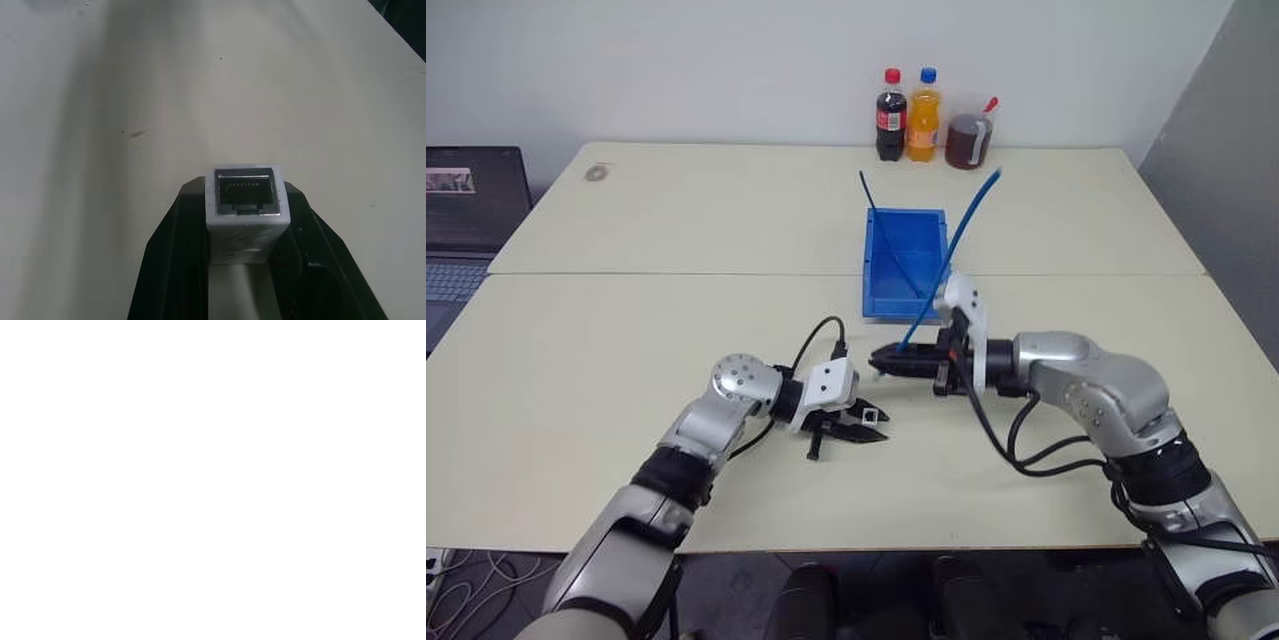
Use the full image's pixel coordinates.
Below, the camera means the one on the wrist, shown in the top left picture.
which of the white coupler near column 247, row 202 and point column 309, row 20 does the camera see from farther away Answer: point column 309, row 20
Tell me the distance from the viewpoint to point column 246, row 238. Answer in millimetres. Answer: 72
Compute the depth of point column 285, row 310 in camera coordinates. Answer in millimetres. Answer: 69
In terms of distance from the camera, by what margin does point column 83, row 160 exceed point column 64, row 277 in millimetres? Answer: 25
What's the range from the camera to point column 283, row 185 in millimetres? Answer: 72
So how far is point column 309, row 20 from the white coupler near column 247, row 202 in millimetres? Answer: 155
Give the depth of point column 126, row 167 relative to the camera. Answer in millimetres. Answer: 110
